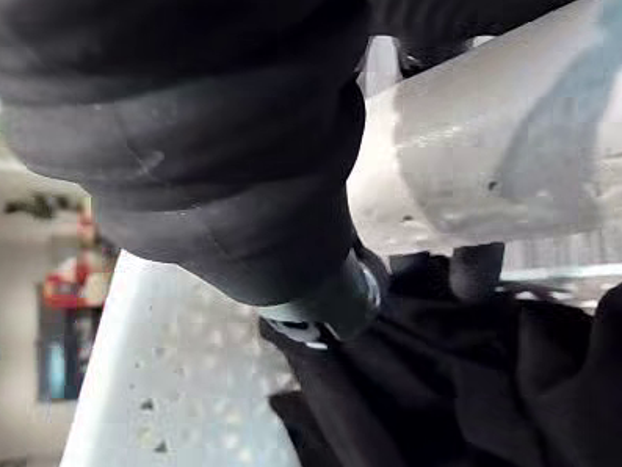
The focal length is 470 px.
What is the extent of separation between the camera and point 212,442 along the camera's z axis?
0.564 feet

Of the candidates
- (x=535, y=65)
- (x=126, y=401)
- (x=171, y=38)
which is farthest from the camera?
(x=126, y=401)

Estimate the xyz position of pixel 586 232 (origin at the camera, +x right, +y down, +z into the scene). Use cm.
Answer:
(5.8, 0.0, 9.5)

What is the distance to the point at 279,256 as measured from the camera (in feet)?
0.21

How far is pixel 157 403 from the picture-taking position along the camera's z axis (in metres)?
0.16

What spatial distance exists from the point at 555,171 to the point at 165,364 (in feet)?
0.45

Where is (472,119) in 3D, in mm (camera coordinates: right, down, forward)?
(29, -20, 85)

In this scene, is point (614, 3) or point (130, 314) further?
point (130, 314)

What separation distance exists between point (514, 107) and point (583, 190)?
19mm

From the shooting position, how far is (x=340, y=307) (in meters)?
0.08

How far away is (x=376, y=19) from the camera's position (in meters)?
0.07

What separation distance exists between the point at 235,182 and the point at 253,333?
0.449 feet

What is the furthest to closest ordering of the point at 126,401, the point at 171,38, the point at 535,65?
the point at 126,401 → the point at 535,65 → the point at 171,38

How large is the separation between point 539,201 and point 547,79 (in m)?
0.02

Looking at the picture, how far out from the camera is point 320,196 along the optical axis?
0.205ft

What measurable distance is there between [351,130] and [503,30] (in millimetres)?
40

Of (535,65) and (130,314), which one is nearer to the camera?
(535,65)

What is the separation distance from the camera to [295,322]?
85 millimetres

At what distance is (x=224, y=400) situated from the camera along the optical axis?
0.18 m

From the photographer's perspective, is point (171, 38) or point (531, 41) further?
point (531, 41)

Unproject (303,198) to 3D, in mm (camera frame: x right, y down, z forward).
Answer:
(-1, -4, 61)

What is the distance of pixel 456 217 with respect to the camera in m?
0.10

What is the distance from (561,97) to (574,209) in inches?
0.90
